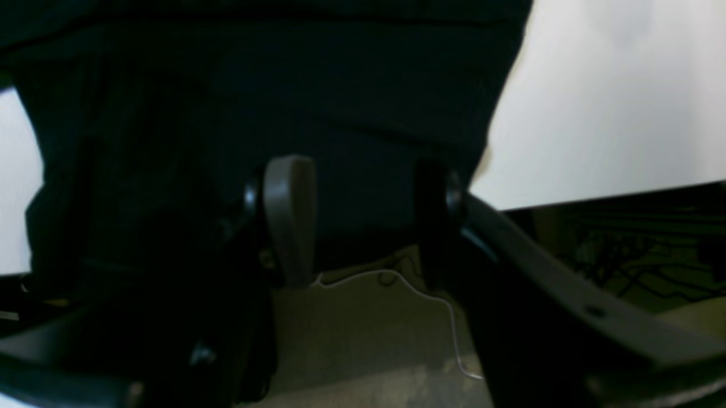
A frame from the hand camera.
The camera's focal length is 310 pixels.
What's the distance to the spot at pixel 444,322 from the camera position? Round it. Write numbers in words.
ninety-three centimetres

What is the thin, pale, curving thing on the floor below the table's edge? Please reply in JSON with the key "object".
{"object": "white cable"}

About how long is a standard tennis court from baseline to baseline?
About 23.8 metres (78 feet)

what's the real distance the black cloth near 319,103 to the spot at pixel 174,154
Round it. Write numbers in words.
seven centimetres

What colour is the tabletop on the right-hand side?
The tabletop there is white.

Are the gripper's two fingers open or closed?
The gripper's fingers are open, with a gap between them.

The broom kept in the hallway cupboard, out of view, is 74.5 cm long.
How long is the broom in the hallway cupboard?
74.5 cm

